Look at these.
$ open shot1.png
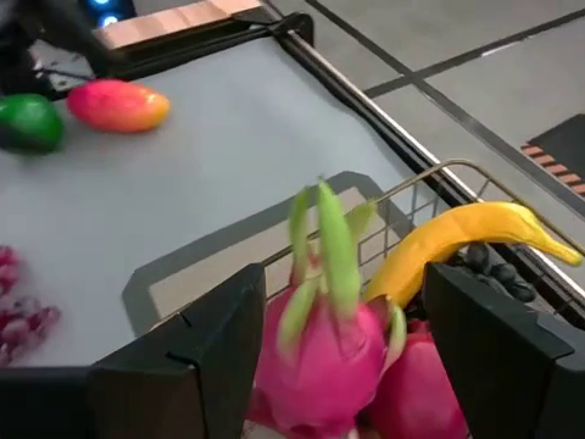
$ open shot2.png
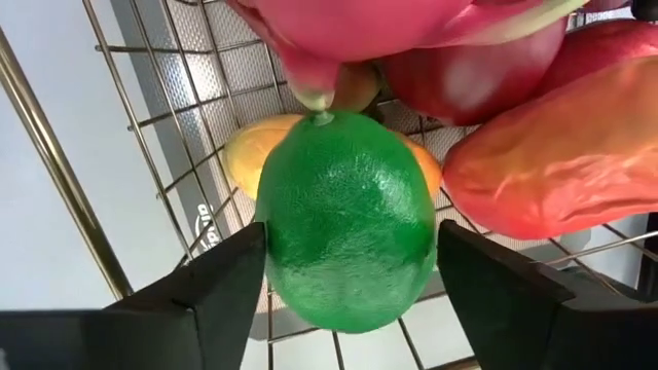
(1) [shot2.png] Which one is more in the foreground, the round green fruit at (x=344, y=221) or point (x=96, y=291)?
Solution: the round green fruit at (x=344, y=221)
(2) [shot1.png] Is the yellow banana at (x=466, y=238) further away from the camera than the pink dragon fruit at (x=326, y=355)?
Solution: yes
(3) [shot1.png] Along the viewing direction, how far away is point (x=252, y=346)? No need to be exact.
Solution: 0.09 m
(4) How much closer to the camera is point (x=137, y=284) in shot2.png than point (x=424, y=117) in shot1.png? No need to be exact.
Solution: 1.56 m
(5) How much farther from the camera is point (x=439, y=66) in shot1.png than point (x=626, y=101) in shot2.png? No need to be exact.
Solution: 1.92 m
